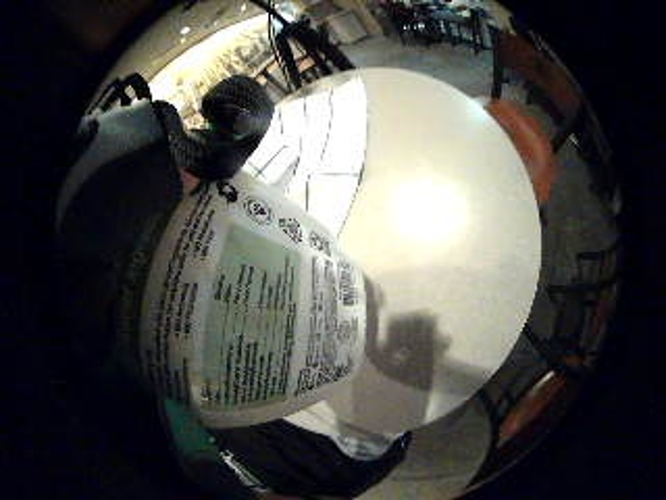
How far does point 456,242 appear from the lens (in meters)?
0.123

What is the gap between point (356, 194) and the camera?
17.9cm

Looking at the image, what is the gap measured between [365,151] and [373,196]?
0.066 m

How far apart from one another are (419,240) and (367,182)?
3.50 inches

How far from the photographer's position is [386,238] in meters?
0.156

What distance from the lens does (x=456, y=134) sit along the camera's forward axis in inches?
5.12

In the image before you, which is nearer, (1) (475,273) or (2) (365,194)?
(1) (475,273)

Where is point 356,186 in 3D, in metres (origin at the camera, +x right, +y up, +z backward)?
(0.022, 0.063, -0.176)

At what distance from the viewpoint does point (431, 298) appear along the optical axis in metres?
0.125

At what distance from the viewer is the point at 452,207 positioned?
5.07 inches

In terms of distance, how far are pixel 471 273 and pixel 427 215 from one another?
0.226 feet

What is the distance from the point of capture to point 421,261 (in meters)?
0.136

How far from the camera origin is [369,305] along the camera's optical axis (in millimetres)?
149

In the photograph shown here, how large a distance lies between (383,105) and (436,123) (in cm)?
8.7

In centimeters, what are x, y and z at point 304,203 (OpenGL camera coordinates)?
(-4.4, 5.0, -20.2)

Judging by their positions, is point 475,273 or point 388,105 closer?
point 475,273

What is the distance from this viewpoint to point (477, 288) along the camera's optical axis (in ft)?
0.346

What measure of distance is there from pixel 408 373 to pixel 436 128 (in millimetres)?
276

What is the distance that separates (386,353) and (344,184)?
0.190 m

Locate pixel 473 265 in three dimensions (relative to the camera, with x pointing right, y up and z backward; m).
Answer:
(0.121, -0.022, -0.111)

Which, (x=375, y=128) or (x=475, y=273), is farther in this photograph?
(x=375, y=128)
